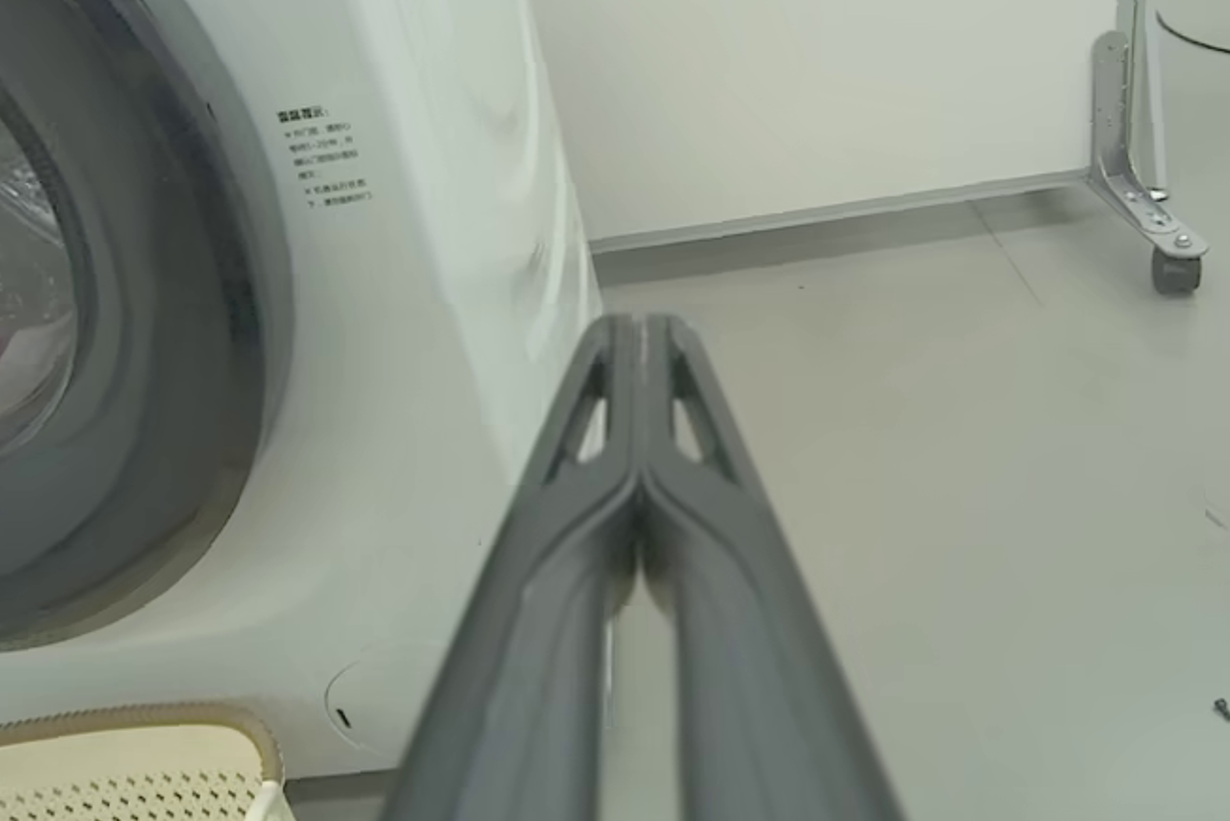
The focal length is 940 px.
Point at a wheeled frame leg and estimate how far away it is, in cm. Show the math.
Pixel: (1117, 185)
Edges: (1092, 64), (1178, 294)
Span in the image = sqrt((1178 - 1092)^2 + (294 - 64)^2) = 246 px
Actual span ≈ 25.4 cm
Depth = focal length * actual span / span in the image = 940 * 25.4 / 246 = 97.1 cm
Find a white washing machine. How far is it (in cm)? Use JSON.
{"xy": [2, 302], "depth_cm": 51.5}
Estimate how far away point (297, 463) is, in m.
0.474
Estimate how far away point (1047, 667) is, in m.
0.612
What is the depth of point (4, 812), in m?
0.560
